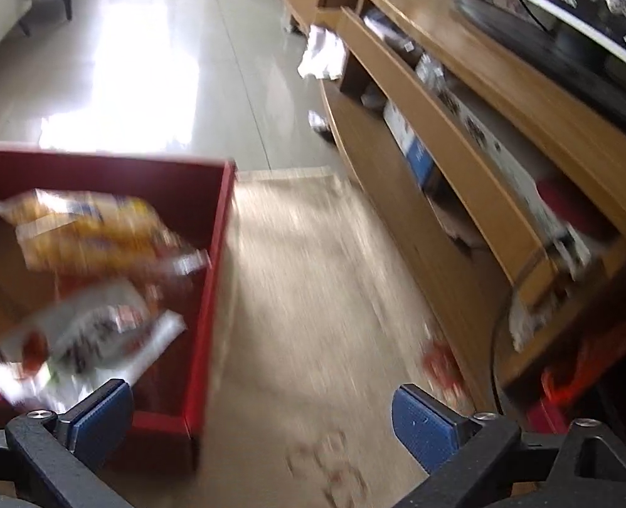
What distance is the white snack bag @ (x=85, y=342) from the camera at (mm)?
The depth is 186 mm.
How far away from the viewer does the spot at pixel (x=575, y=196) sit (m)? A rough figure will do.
That's 0.42 m.
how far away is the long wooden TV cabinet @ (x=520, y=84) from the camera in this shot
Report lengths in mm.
It's roughly 461 mm from the lens.
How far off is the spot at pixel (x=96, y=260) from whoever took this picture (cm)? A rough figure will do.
The camera is 21 cm from the spot at pixel (x=96, y=260).
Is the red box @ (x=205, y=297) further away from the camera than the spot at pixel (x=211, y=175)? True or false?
false
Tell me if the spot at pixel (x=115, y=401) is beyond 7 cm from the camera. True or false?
true
